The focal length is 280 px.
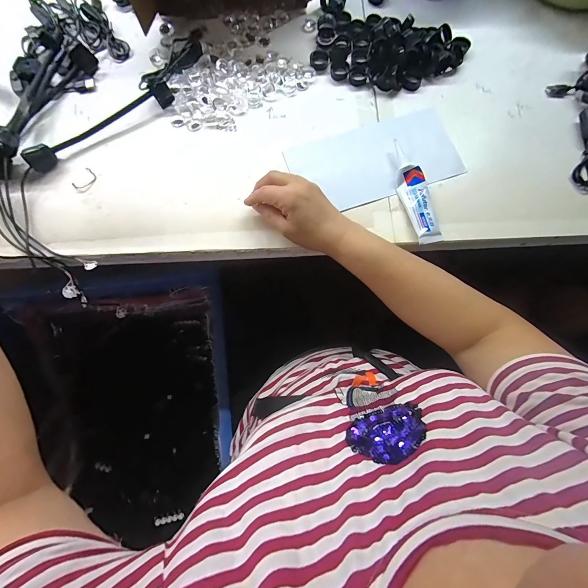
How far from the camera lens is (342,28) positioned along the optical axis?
44.8 centimetres

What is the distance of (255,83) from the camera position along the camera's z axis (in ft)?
1.364

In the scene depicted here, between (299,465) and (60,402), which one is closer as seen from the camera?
(299,465)

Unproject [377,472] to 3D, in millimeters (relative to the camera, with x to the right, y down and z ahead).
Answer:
(64, 135, 212)

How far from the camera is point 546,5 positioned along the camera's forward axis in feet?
1.511

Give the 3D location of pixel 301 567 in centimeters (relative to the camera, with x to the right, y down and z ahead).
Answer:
(0.4, 15.7, 16.0)

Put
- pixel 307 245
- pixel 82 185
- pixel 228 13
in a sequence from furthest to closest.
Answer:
pixel 228 13
pixel 82 185
pixel 307 245

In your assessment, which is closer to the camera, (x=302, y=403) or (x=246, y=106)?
(x=302, y=403)

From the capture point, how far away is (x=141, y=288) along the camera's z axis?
657 mm

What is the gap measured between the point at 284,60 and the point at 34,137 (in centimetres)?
38.6

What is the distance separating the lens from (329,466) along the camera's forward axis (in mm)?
223

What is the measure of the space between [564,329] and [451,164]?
1.687ft

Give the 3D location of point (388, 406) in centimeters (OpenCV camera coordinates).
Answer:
(9.0, 10.7, 26.5)

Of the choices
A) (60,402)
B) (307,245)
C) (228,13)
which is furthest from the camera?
(60,402)

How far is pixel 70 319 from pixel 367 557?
0.868 meters

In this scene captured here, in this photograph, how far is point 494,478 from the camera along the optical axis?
18.4cm

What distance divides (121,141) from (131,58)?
150 millimetres

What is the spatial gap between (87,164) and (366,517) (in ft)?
1.694

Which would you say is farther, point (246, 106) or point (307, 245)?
point (246, 106)

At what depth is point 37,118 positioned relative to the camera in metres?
0.415

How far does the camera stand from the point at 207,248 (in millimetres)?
368

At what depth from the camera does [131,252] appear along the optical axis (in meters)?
0.361

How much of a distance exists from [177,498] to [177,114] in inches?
35.79
